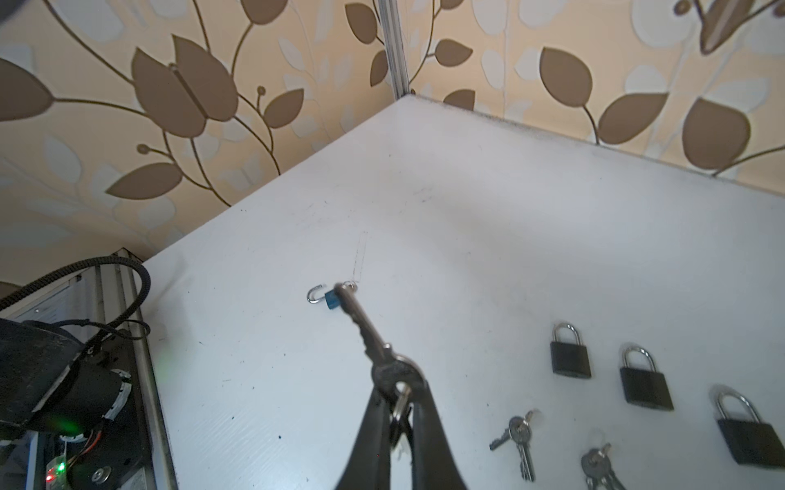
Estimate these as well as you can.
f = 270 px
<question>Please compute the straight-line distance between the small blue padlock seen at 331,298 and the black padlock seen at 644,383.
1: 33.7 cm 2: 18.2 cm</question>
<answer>1</answer>
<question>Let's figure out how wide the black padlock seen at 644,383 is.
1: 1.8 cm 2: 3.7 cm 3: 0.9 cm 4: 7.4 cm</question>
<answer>2</answer>
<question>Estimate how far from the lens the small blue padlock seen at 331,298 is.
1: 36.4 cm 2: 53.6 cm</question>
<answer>1</answer>
